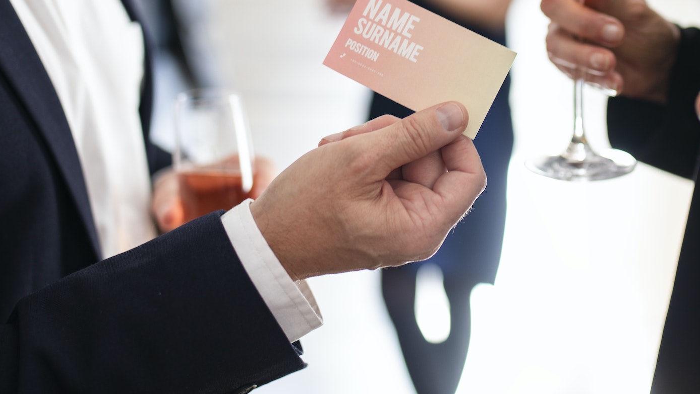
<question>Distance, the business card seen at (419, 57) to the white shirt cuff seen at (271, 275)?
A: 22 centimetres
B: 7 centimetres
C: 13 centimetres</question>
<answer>C</answer>
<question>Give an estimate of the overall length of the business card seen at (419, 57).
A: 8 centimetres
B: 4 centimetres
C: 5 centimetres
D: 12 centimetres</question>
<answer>A</answer>
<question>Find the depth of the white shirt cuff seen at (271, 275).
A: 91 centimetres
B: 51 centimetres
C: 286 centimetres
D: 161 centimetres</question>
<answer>B</answer>
